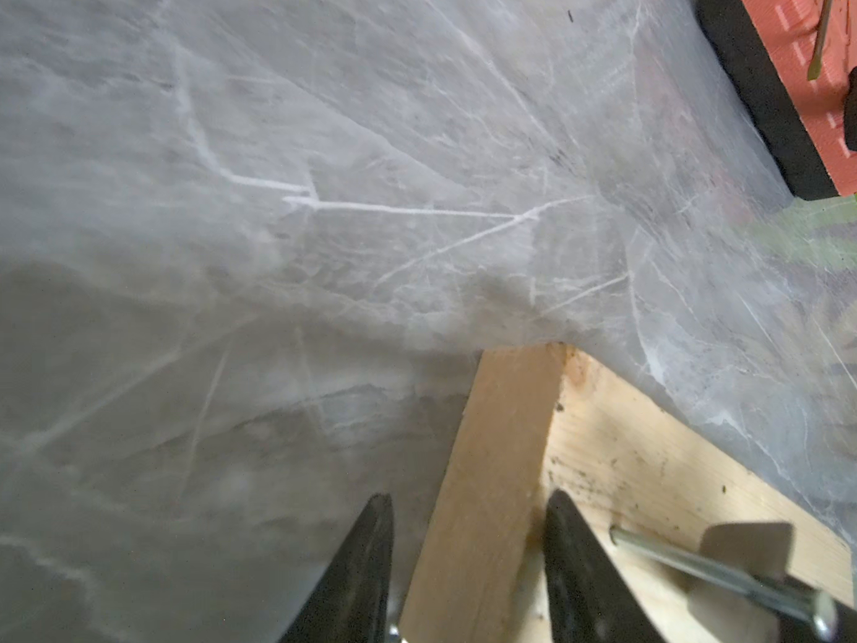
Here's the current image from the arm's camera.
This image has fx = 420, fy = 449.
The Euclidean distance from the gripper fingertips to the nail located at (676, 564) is 5.6 cm.
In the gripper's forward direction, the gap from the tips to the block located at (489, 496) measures 1.1 cm.
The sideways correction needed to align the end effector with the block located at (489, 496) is 0.6 cm right.
